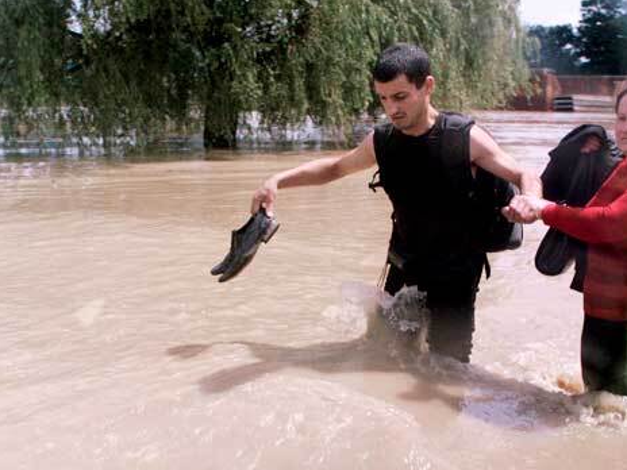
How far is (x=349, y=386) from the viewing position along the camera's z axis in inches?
135

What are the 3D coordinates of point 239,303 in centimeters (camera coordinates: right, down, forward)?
(-45, 42, 502)

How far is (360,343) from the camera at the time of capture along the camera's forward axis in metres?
4.06

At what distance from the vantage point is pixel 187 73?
14799 millimetres

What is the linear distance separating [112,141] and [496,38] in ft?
25.7

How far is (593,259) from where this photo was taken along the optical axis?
9.74 feet

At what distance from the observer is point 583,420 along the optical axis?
3.08 metres

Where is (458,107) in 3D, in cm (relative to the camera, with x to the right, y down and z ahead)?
(284, -250, 1602)

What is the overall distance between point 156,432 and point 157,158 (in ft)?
39.2

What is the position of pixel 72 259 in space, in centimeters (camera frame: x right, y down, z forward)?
(-181, 19, 616)

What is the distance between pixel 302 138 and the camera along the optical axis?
18.4m

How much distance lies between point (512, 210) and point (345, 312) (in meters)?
2.04

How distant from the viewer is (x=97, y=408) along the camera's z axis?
3214 mm

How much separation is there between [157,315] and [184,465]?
2.07 m

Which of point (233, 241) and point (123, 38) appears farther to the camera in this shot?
point (123, 38)

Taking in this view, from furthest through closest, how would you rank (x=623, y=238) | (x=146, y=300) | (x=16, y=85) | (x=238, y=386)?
(x=16, y=85)
(x=146, y=300)
(x=238, y=386)
(x=623, y=238)

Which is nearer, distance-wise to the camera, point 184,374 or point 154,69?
point 184,374

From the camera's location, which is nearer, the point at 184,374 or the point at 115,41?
the point at 184,374

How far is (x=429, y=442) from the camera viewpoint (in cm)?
289

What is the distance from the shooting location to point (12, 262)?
19.8 ft

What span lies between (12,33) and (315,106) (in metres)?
5.23

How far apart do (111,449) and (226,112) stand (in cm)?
1243

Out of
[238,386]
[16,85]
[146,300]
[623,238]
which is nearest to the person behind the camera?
[623,238]
